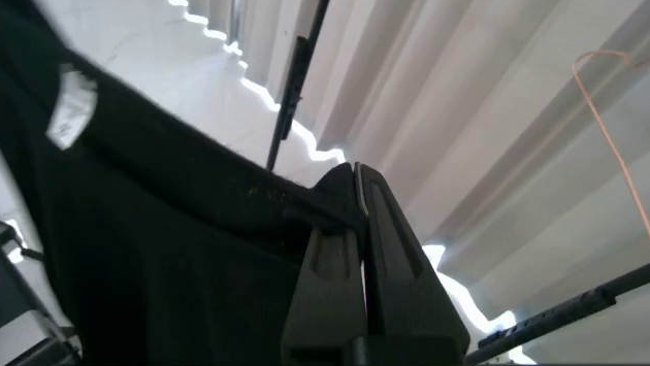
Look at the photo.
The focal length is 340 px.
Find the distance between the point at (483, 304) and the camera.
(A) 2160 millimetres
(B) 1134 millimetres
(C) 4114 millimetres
(B)
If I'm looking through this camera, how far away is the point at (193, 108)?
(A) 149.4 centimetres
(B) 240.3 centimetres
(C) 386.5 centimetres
(A)
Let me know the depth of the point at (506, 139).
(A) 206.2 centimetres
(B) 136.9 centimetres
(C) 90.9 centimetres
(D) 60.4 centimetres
(C)
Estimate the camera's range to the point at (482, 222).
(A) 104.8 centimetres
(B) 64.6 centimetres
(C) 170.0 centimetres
(A)
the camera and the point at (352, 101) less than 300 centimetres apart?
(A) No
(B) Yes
(B)
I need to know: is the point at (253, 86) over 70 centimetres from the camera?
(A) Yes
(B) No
(A)
